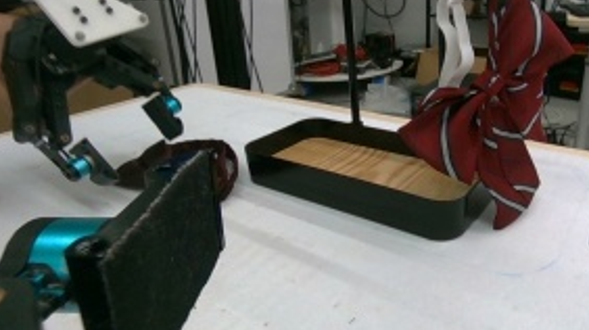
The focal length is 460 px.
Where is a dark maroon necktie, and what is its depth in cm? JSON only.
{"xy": [470, 128], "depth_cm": 29.3}
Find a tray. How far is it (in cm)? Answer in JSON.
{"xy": [318, 174], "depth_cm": 33.8}
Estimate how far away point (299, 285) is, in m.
0.263
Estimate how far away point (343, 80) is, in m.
2.896
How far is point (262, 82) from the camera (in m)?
2.523
